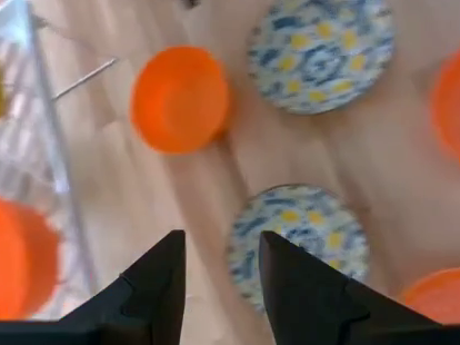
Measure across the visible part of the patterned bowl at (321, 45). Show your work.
Actual size ≈ 12.3 cm
Opposite edges: (249, 48), (392, 48)
Size in pixels = 392 - 249 = 143 px
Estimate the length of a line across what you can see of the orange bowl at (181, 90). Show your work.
Actual size ≈ 11.6 cm
Opposite edges: (180, 47), (180, 153)
Size in pixels = 153 - 47 = 106 px
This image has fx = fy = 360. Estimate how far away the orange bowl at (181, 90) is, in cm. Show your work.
Distance = focal length * actual size / size in pixels = 360 * 11.6 / 106 = 39.4 cm
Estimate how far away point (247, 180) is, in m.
0.397
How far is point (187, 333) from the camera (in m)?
0.420
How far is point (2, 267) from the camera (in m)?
0.321
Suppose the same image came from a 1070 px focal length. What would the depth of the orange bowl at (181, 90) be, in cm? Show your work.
Distance = focal length * actual size / size in pixels = 1070 * 11.6 / 106 = 117.1 cm
